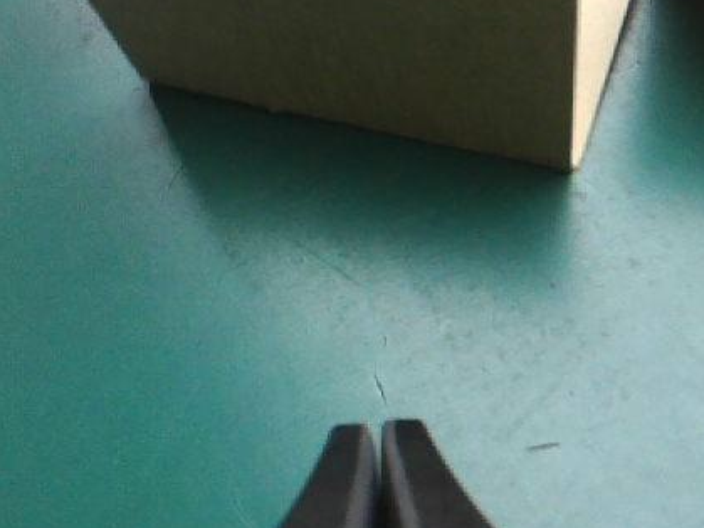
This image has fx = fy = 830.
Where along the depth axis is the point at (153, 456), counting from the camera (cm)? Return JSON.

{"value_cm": 26.3}

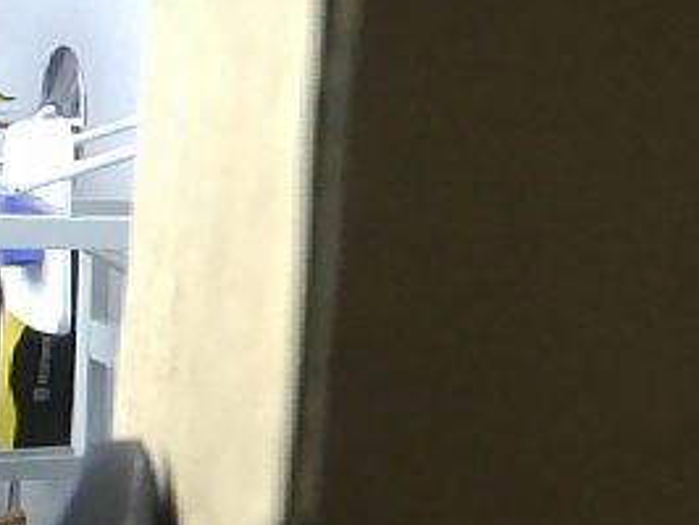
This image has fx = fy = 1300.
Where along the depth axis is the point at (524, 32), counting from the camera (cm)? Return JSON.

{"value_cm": 9.4}

